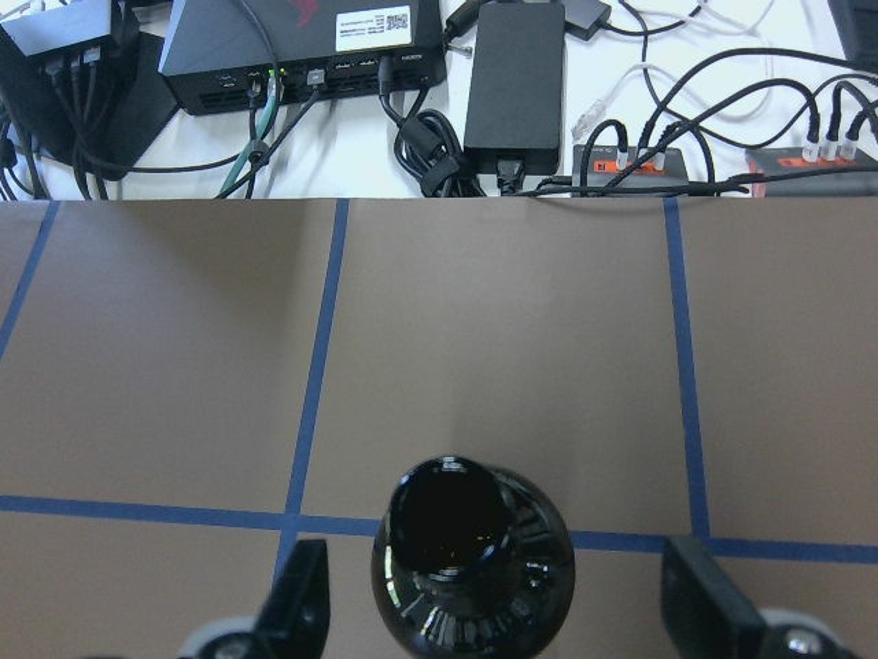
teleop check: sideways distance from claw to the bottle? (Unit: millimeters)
left by 6 millimetres

